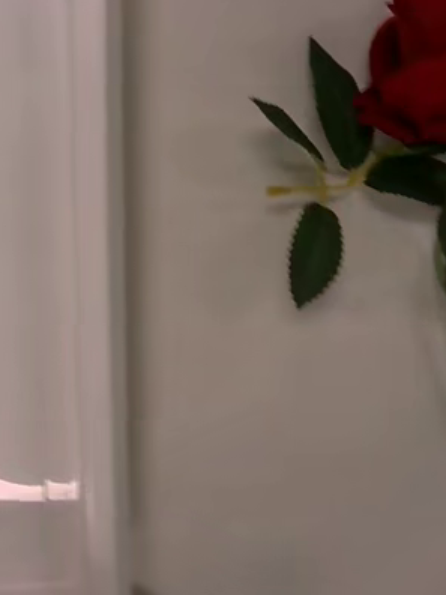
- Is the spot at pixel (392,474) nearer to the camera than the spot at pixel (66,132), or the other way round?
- The spot at pixel (66,132)
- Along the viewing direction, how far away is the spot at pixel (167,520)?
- 11.7 inches
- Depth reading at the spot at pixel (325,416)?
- 11.7 inches
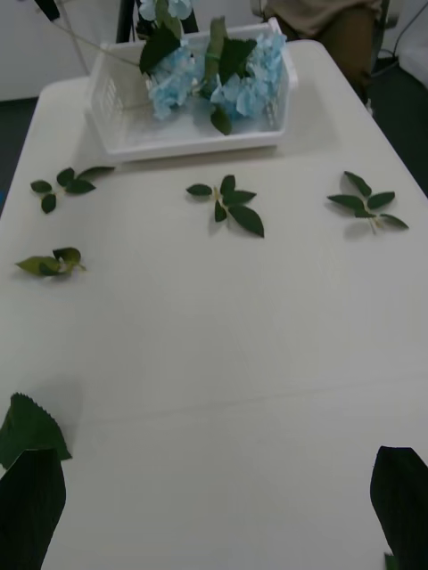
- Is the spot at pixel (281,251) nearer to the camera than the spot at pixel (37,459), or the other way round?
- The spot at pixel (37,459)
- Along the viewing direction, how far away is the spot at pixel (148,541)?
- 13.5 inches
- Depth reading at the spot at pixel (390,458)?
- 3.5 inches
